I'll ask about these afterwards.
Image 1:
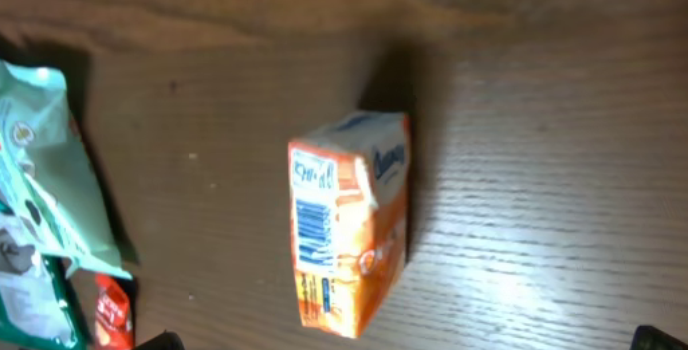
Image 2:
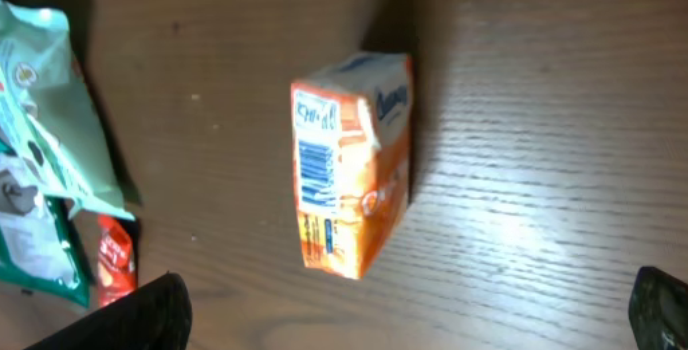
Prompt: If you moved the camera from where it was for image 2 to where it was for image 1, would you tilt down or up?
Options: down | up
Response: up

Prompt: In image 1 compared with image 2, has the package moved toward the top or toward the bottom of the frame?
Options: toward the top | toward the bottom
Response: toward the bottom

